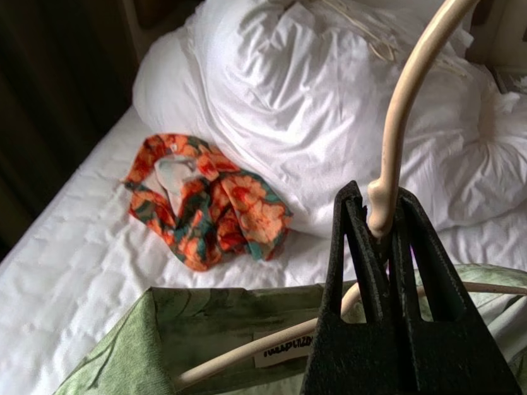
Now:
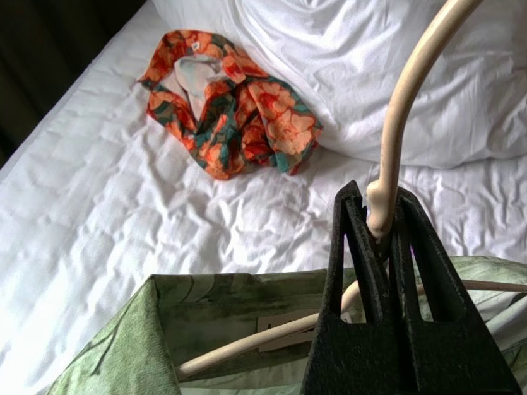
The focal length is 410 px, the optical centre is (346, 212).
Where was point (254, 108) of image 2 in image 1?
[227, 202]
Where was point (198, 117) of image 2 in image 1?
[177, 213]
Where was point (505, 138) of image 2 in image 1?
[466, 207]
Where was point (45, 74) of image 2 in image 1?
[38, 176]
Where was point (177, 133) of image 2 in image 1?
[158, 229]
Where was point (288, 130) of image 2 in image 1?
[260, 220]
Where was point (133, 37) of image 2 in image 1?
[118, 142]
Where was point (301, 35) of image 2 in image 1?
[267, 132]
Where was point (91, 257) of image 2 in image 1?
[73, 360]
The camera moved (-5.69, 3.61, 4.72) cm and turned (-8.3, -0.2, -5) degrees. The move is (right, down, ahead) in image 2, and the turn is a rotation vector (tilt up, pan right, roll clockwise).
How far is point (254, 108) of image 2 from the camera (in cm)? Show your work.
Same point in image 1: (227, 202)
Lens distortion: small
Corrected for the turn = (227, 202) rotated by (8.3, 0.2, 5) degrees = (231, 132)
Parallax in y = 132 - 108 = 24 px
Pixels from centre = 132 - 212 = -80 px
Depth = (focal length * move down - pixels from centre * move ahead) / parallax = (410 * 3.61 - (-80) * 4.72) / 24 = (1480.1 - (-377.6)) / 24 = 1857.7 / 24 = 77.4 cm
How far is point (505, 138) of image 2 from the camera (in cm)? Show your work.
Same point in image 1: (466, 207)
Lens distortion: small
Corrected for the turn = (466, 207) rotated by (8.3, 0.2, 5) degrees = (471, 158)
Parallax in x = 471 - 505 = -34 px
Pixels from centre = 471 - 346 = 125 px
Depth = (focal length * move right - pixels from centre * move ahead) / parallax = (410 * (-5.69) - 125 * 4.72) / (-34) = (-2332.9 - 590) / (-34) = -2922.9 / (-34) = 86.0 cm
